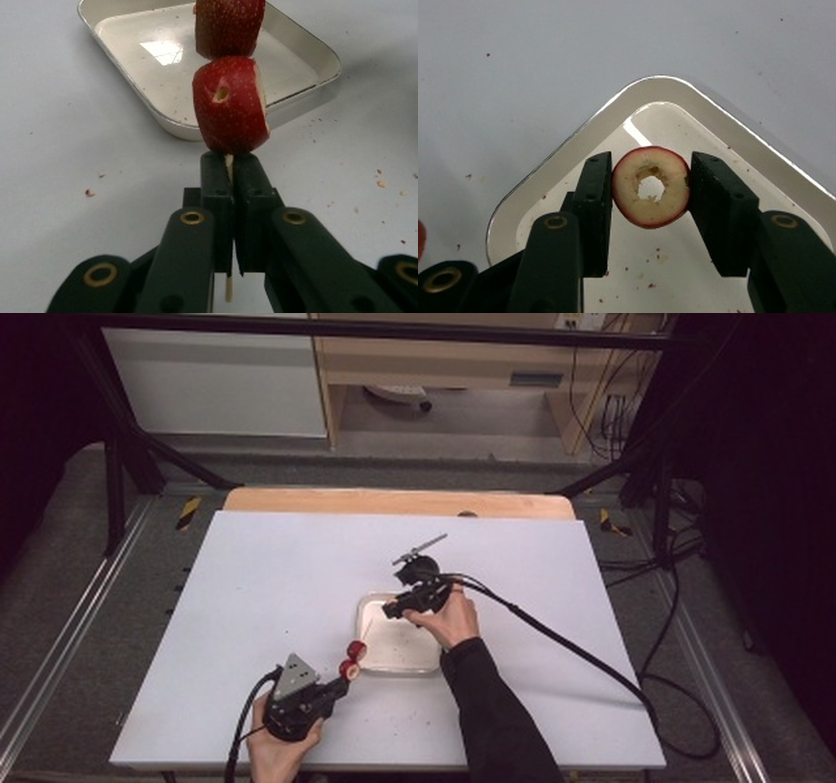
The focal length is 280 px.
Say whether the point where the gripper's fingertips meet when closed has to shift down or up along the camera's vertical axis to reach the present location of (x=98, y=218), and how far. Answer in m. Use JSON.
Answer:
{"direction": "down", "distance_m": 0.020}

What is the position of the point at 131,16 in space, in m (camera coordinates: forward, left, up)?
(0.221, 0.062, 0.111)

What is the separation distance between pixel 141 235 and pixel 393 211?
134 millimetres

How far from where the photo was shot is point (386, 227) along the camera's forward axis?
150 millimetres

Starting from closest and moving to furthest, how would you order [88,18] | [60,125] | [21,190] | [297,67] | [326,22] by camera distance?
[21,190] < [60,125] < [88,18] < [297,67] < [326,22]

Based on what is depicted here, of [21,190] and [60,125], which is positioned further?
[60,125]

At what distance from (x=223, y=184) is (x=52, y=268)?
8.0 centimetres

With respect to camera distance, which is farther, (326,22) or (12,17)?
(326,22)

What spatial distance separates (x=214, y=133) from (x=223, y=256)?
0.119 ft

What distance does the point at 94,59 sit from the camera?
0.615 feet

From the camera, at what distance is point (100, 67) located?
0.603ft

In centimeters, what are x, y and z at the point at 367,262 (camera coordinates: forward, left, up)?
(13.4, -7.4, -5.0)

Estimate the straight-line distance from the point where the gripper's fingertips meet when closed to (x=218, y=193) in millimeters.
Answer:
37

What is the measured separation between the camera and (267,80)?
20.3cm

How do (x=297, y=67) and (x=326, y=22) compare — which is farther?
(x=326, y=22)

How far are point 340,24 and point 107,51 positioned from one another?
0.237 metres

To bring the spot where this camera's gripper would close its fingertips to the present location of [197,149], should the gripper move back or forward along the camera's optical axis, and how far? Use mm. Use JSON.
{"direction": "forward", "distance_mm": 44}

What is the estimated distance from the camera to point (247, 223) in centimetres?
7.4

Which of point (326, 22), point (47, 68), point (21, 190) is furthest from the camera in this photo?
point (326, 22)

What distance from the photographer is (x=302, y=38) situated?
0.225m

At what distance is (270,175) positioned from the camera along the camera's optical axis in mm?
157

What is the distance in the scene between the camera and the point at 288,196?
15.1 cm

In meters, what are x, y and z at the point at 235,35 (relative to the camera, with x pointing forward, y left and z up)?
(0.088, -0.008, 0.038)

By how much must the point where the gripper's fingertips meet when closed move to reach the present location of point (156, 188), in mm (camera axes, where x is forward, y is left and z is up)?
(25, 31, -8)

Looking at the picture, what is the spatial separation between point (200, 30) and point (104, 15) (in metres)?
0.156

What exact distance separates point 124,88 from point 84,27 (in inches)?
2.91

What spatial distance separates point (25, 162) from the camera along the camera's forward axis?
0.437ft
